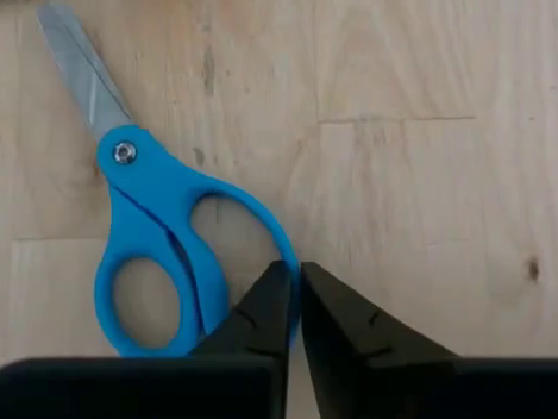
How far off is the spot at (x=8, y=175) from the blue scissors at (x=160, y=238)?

Approximately 40mm.

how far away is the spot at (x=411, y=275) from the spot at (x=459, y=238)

Approximately 15mm.

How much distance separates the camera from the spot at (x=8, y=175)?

Approximately 88mm.

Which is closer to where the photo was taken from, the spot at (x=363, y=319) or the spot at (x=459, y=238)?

The spot at (x=363, y=319).

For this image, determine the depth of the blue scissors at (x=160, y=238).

Approximately 91mm.

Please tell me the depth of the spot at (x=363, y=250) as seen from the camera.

Approximately 93mm.

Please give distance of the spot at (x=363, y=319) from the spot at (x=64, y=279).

Approximately 70mm.

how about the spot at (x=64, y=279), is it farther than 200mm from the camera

No.

